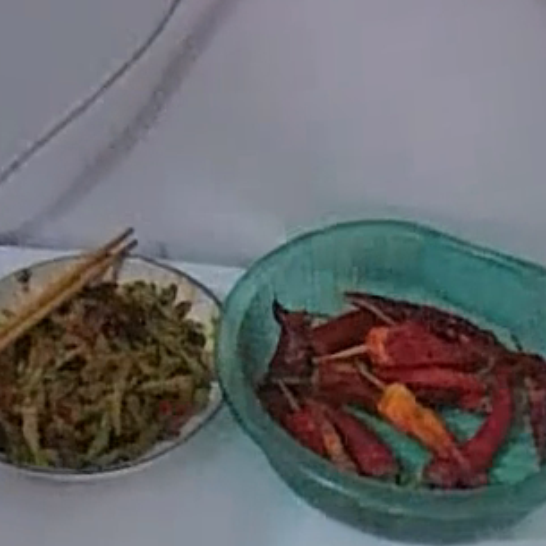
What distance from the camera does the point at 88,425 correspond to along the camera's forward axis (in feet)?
2.003

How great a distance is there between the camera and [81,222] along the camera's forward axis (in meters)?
0.732

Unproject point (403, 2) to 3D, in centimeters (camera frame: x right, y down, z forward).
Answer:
(6.9, -14.2, 56.9)

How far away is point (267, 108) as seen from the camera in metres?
0.655

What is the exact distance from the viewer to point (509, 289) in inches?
25.81

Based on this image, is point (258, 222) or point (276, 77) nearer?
point (276, 77)

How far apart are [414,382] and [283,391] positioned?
7.6cm

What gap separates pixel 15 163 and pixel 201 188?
122 millimetres

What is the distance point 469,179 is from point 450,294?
0.233 ft

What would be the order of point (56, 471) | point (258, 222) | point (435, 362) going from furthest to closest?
point (258, 222) > point (435, 362) > point (56, 471)

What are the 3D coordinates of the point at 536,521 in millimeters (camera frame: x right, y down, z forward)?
(142, 134, 598)

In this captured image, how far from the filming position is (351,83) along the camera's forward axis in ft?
2.062

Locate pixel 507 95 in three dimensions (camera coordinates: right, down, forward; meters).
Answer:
(0.132, -0.100, 0.614)

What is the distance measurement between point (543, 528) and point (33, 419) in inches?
11.29

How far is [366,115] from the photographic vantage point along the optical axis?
0.645 metres

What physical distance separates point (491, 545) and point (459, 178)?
217mm

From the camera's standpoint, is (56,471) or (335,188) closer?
(56,471)

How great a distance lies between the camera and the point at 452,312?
67.2 cm

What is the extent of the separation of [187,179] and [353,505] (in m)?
0.237

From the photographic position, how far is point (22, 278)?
0.684m

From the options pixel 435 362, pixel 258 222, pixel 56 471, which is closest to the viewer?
pixel 56 471

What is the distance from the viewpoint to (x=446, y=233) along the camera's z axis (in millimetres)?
695
